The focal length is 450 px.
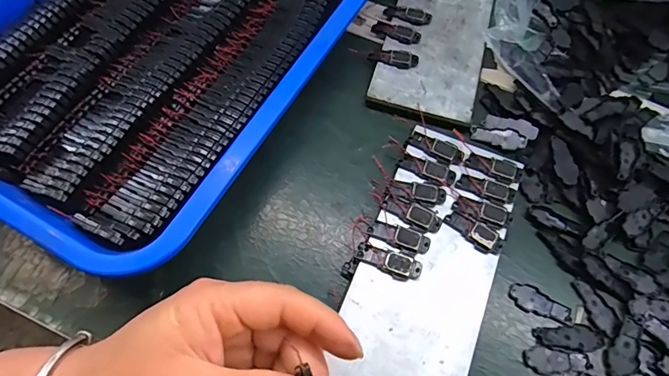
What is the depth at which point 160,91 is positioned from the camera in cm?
30.6

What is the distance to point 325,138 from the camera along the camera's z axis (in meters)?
0.335

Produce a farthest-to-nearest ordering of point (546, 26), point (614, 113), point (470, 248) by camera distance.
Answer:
1. point (546, 26)
2. point (614, 113)
3. point (470, 248)

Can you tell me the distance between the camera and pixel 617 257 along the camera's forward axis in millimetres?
300

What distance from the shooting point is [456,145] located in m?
0.313

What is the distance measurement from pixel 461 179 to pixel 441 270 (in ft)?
0.210

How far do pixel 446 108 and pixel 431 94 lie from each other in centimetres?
1.7

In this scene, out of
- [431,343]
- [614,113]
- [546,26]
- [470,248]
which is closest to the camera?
[431,343]

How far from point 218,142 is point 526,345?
23.0 cm

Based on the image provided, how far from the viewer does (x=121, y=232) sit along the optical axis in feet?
0.848

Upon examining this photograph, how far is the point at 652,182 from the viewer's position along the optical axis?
1.053ft

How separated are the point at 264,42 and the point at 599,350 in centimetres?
30.1

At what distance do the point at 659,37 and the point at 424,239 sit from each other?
286 millimetres

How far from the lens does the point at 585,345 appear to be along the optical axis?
274 mm

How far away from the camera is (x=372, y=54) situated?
35.7 centimetres

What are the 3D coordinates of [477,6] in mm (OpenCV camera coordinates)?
(125, -158, 393)

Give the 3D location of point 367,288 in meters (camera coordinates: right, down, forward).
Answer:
(0.020, 0.061, 0.271)

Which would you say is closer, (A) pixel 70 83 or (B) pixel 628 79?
(A) pixel 70 83

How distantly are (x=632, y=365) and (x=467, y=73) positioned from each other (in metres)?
0.227

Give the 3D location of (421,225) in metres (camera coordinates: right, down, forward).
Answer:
(0.055, 0.024, 0.286)

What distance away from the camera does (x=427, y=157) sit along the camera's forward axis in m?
0.309

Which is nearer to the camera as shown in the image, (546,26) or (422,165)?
(422,165)
